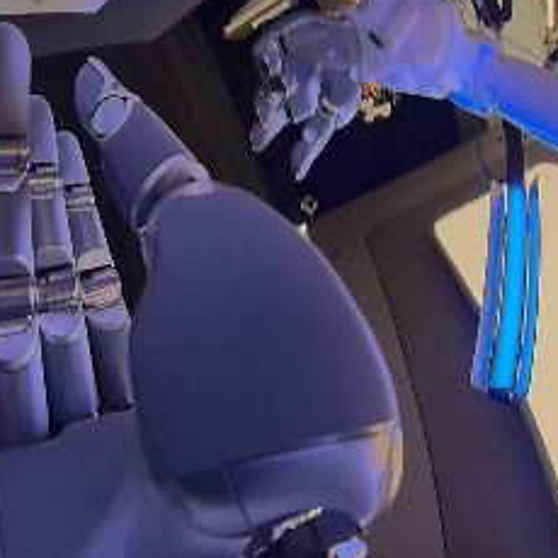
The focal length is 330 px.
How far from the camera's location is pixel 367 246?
276.6cm

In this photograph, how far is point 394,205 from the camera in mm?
2955

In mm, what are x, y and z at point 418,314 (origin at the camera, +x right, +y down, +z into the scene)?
(918, 196, 2148)

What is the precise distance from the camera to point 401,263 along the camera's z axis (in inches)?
97.79

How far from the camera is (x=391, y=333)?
2.173 meters

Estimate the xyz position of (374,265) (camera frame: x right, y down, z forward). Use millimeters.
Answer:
(751, -68, 2601)

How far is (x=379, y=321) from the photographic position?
2.264 m

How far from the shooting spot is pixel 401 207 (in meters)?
2.889

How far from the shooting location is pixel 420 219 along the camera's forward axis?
2.683m

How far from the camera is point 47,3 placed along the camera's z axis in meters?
0.197

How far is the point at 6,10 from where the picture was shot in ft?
0.509
